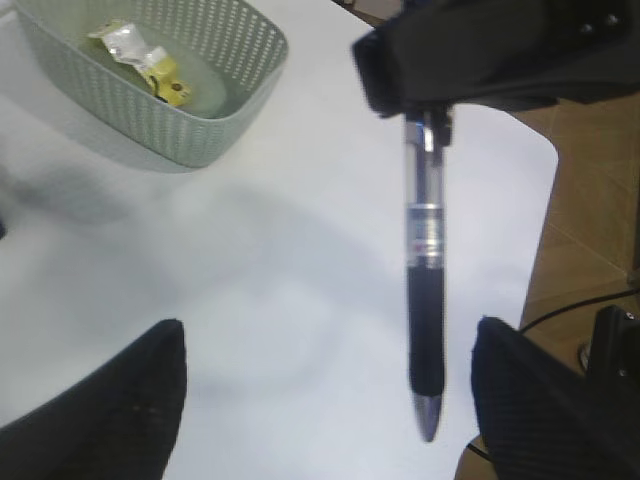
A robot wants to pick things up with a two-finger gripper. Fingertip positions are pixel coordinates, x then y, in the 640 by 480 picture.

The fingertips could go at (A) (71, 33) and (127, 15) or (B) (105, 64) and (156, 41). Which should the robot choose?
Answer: B

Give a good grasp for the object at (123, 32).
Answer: [[108, 67], [157, 42]]

